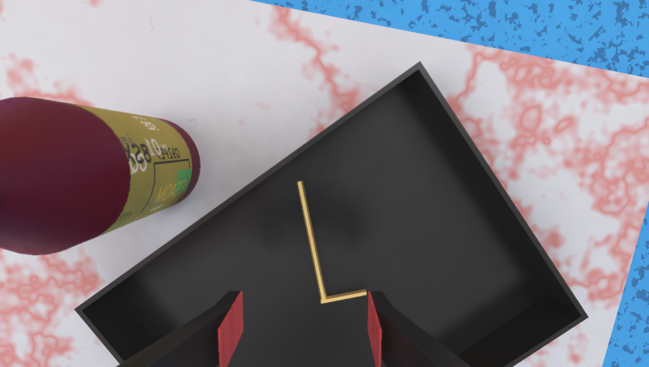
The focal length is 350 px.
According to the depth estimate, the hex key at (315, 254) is 225 mm from the camera.
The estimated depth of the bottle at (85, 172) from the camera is 121 mm.
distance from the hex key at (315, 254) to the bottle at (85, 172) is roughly 138 mm
